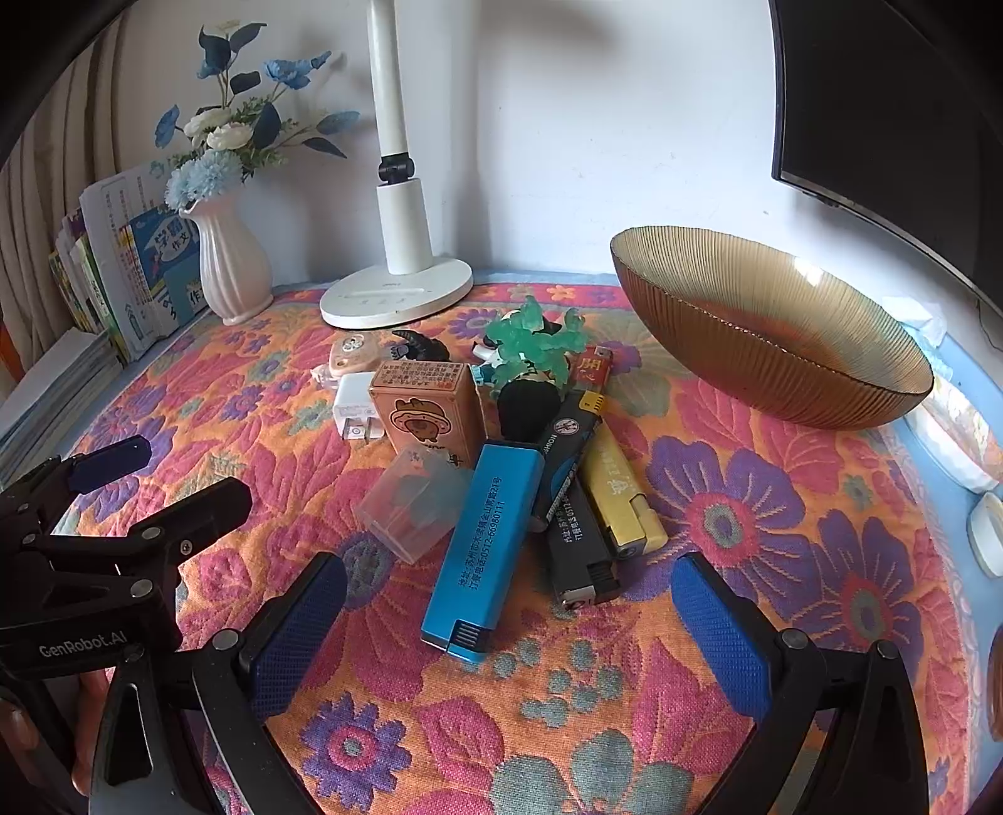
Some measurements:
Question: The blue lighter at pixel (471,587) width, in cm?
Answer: Something like 2.5 cm.

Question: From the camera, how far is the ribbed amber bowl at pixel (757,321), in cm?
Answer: About 30.3 cm from the camera.

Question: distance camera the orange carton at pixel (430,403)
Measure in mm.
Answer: I'd estimate 152 mm.

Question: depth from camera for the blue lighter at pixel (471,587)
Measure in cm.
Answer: The camera is 12.4 cm from the blue lighter at pixel (471,587).

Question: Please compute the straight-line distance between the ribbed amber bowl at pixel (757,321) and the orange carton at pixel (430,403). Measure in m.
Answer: Estimated: 0.330 m.

